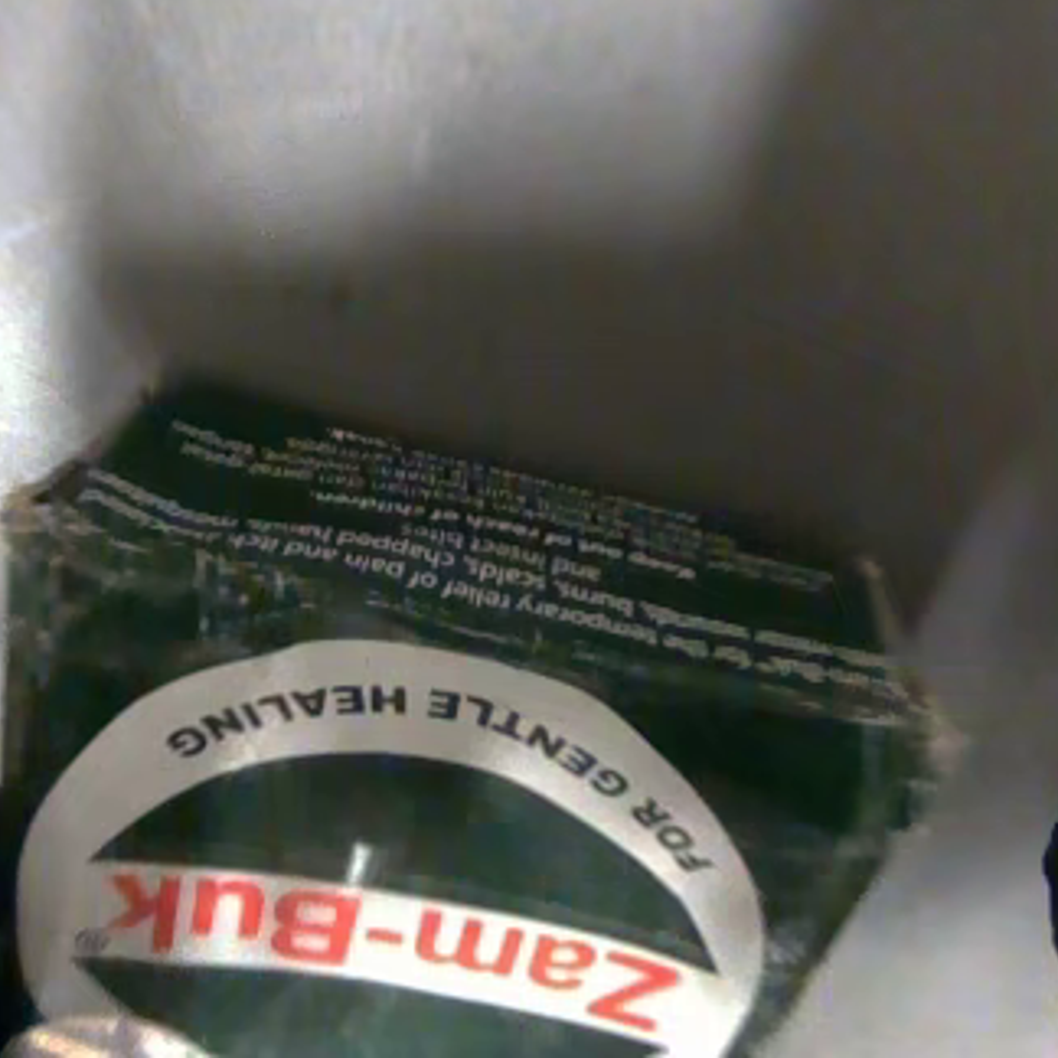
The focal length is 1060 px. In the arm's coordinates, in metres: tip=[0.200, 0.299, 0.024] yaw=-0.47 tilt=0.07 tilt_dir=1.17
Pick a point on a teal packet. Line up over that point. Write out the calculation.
Teal packet: at (471, 736)
Where the gripper would land: (516, 847)
Offset right in the picture ≈ -0.002 m
Offset up in the picture ≈ 0.025 m
Picture right, in the arm's axes = (cos(yaw), sin(yaw)) = (cos(-0.47), sin(-0.47)) = (0.892, -0.453)
Picture up, in the arm's axes = (-sin(yaw), cos(yaw)) = (0.453, 0.892)
Move = offset right × picture right + offset up × picture up = -0.002 × (0.892, -0.453) + 0.025 × (0.453, 0.892) = (0.010, 0.023) m
Goal = tip + move = (0.200, 0.299) + (0.010, 0.023) = (0.210, 0.322) m
Distance to move = √(0.010² + 0.023²) = 0.025 m
Already lined up (within 0.02 m)? 0.025 ≥ 0.02, so no
